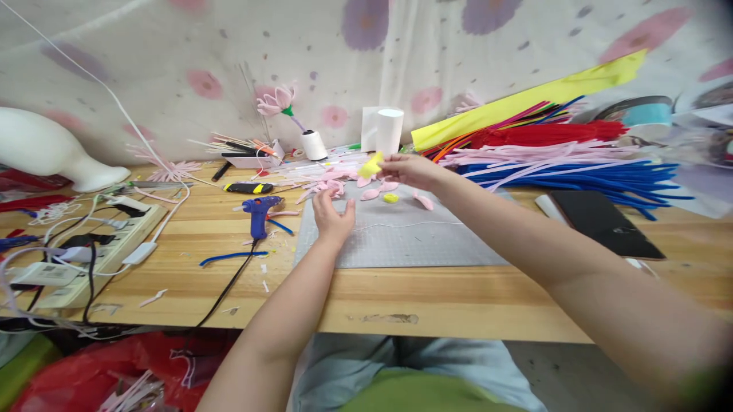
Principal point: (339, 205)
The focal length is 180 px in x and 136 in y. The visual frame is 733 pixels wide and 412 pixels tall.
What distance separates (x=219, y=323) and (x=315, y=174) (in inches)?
17.26

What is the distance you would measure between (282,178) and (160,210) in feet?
1.061

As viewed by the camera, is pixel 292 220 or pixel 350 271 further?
pixel 292 220

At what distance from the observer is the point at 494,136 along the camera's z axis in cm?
37.8

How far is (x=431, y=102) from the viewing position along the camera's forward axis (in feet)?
1.496

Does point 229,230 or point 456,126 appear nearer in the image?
point 229,230

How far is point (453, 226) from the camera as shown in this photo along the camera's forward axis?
0.349m

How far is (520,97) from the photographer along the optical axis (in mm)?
428

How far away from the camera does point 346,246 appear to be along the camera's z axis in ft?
1.138

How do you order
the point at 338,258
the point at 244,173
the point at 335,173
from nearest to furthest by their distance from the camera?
the point at 338,258 < the point at 335,173 < the point at 244,173

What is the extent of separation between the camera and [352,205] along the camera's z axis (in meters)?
0.321

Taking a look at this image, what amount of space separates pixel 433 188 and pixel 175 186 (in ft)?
2.328

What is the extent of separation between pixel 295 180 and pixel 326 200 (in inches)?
8.89

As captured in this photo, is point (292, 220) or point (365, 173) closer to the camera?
point (365, 173)

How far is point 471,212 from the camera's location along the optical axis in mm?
260

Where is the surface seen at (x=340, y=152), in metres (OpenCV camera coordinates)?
(0.002, -0.221, 0.567)

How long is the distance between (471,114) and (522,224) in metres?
0.422

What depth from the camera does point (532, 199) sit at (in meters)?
0.377

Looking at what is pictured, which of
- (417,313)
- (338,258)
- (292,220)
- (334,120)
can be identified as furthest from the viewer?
(334,120)

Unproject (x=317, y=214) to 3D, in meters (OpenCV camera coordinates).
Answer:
(-0.039, 0.021, 0.320)

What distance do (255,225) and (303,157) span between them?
32.8cm

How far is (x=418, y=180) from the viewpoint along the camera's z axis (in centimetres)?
29.8

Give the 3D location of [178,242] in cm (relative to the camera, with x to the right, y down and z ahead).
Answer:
(-36.6, 11.0, 41.1)
